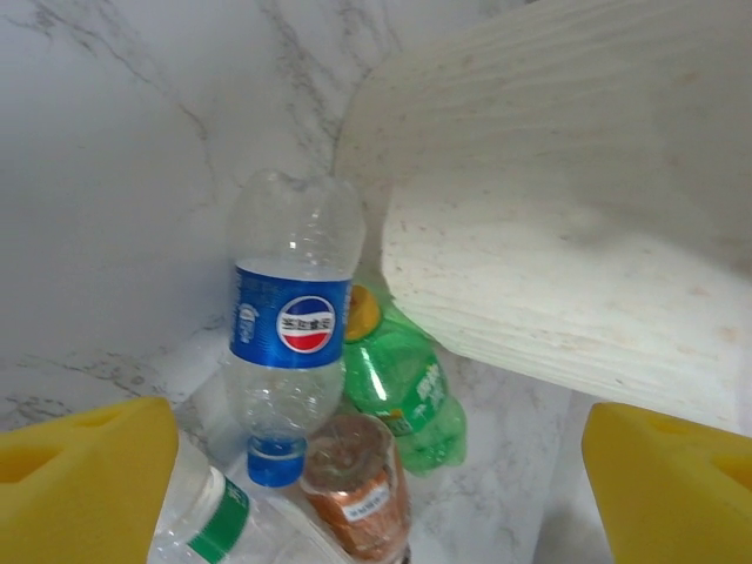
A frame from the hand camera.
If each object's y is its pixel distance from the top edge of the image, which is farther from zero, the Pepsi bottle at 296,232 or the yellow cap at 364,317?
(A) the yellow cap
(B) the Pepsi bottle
A
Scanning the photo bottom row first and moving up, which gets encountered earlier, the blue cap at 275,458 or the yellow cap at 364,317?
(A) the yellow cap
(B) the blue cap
B
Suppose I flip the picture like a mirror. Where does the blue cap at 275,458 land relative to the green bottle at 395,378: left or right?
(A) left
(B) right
B
